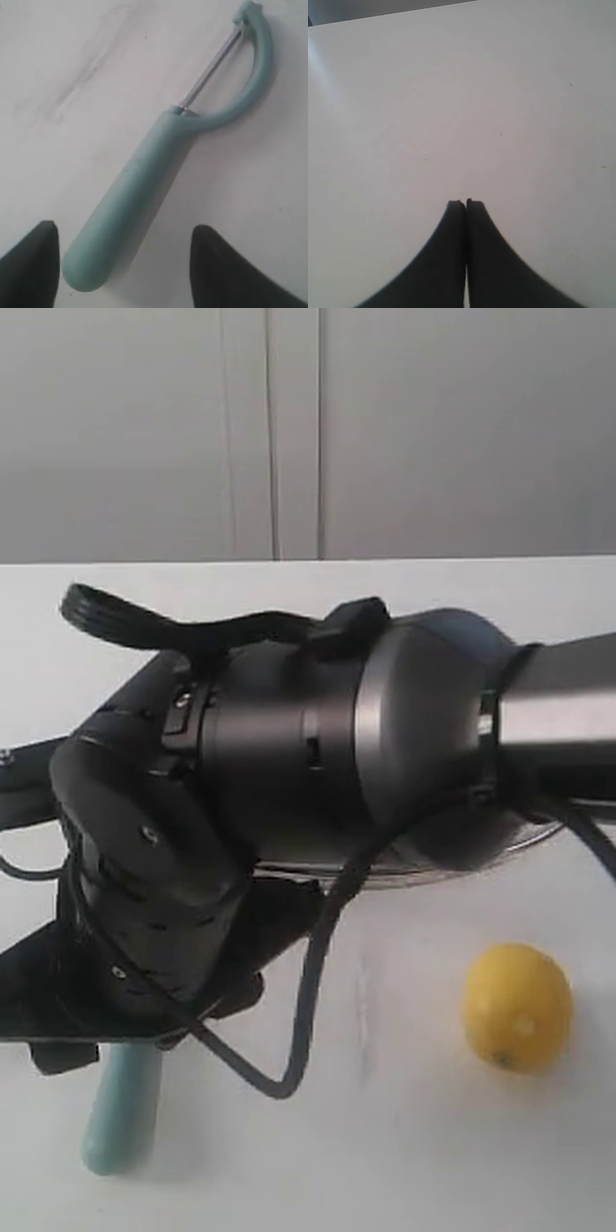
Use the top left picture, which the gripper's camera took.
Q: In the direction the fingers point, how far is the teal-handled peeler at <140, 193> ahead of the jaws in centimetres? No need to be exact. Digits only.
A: 5
